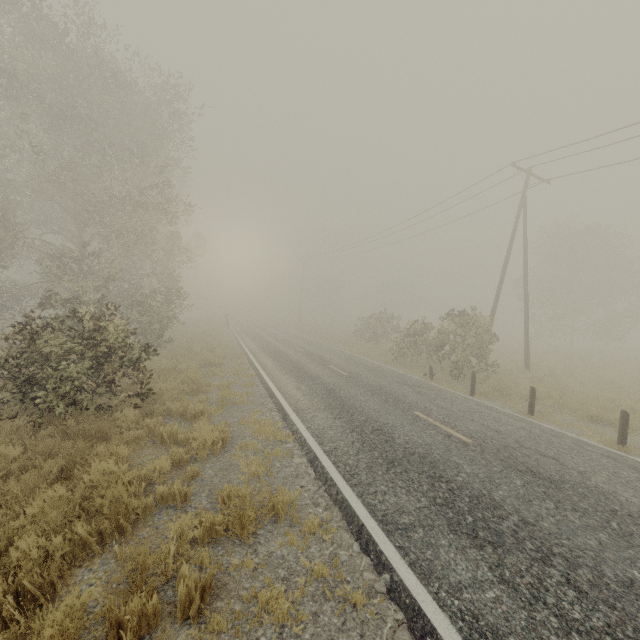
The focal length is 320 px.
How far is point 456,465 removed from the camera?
638 cm

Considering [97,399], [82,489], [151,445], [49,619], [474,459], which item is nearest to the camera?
[49,619]

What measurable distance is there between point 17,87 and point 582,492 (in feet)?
75.8

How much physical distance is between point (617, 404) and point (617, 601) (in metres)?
12.2

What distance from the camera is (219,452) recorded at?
6922 millimetres

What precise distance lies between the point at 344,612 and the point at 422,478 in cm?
293

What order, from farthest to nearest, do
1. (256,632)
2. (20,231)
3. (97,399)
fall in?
(20,231) → (97,399) → (256,632)

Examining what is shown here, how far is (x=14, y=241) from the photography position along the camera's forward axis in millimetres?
16016

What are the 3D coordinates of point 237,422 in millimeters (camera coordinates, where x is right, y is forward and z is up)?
(-2250, 8727, -2795)

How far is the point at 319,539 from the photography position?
4492 millimetres

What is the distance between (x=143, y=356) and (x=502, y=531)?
8.98 metres

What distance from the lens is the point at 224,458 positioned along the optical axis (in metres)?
6.67

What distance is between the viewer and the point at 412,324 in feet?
66.6

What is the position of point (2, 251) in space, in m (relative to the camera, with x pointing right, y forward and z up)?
(-15.67, 15.80, 3.38)

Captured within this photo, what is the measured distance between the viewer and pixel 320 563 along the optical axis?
3.88m

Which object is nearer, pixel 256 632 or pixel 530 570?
pixel 256 632

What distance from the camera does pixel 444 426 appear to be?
853 centimetres

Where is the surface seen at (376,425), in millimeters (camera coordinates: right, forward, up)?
(1483, 8398, -2769)

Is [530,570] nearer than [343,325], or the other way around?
[530,570]

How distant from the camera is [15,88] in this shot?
13047 millimetres
